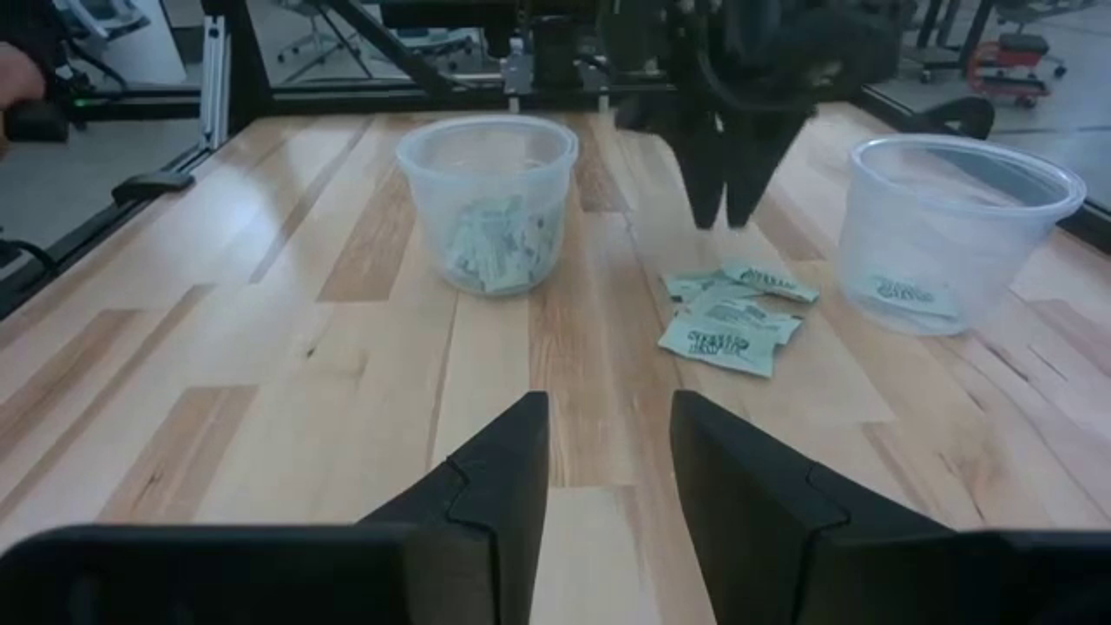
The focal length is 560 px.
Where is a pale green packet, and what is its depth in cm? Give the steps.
Position in the image: (735, 348)
Endpoints: (667, 330), (773, 356)
Size in pixels = √((773 - 667)² + (356 - 330)²) = 109 px
Physical size ≈ 5.9 cm
Depth = focal length · physical size / size in pixels = 560 · 5.9 / 109 = 30.3 cm
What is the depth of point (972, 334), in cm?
31.9
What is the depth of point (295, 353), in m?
0.312
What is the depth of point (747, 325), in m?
0.325
